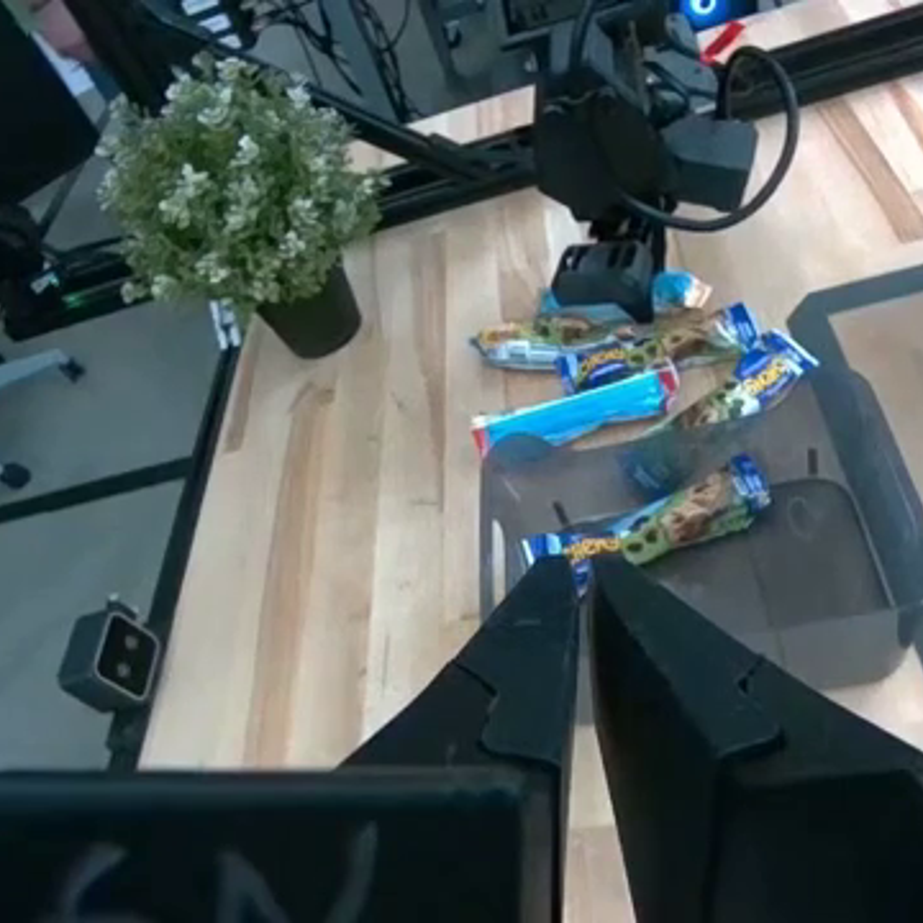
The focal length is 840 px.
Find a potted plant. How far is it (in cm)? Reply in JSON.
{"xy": [232, 191], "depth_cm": 52.0}
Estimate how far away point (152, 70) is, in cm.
60.6
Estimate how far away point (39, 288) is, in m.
0.81
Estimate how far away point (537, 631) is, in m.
0.08
